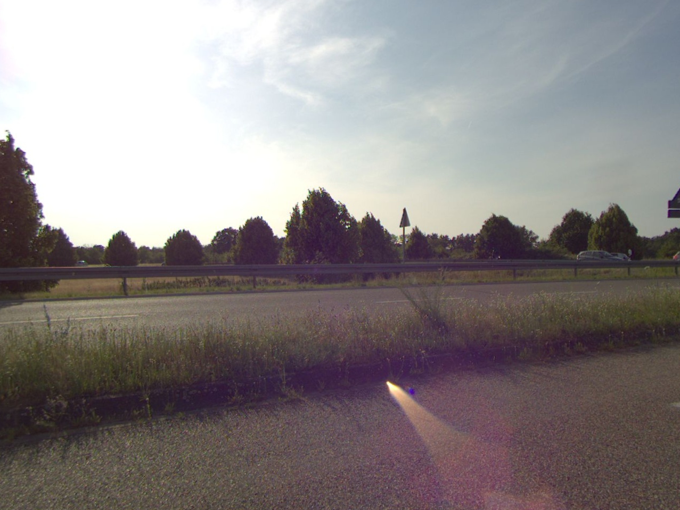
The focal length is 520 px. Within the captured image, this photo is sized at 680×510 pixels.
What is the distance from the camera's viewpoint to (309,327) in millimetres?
6396

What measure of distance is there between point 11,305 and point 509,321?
9.44m

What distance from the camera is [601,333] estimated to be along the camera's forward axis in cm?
825

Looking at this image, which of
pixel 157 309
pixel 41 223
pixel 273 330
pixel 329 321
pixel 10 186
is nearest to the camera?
pixel 273 330

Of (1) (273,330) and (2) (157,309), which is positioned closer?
(1) (273,330)

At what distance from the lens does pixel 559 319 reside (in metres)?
8.33

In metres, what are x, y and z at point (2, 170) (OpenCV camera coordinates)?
(-10.28, -2.46, 15.18)

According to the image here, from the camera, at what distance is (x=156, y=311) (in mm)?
9943

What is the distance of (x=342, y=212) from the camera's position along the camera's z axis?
30085 mm

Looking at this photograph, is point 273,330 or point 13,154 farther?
point 13,154

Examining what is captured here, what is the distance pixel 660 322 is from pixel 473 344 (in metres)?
4.35

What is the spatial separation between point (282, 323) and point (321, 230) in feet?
69.6

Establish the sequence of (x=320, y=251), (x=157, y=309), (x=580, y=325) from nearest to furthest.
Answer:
(x=580, y=325)
(x=157, y=309)
(x=320, y=251)

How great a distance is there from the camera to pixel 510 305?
8.47 meters

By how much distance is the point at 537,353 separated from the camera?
712cm

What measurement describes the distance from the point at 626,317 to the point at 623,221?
7054 cm

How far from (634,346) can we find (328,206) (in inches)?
876

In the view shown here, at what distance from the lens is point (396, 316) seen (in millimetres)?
7059

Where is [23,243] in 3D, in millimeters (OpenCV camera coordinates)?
(-10495, -368, 16624)

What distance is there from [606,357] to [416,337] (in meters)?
2.47

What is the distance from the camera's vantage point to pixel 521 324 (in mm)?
7806

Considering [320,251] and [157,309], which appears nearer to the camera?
[157,309]

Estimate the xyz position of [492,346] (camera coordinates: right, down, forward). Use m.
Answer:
(1.98, 1.14, 7.06)
